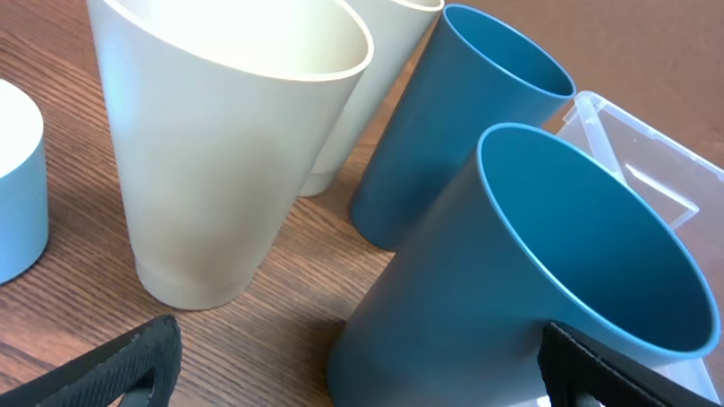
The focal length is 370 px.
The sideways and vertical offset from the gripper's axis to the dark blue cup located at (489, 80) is 6.5 centimeters right and 4.7 centimeters up.
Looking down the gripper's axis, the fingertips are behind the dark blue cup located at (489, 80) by 12.8 centimeters.
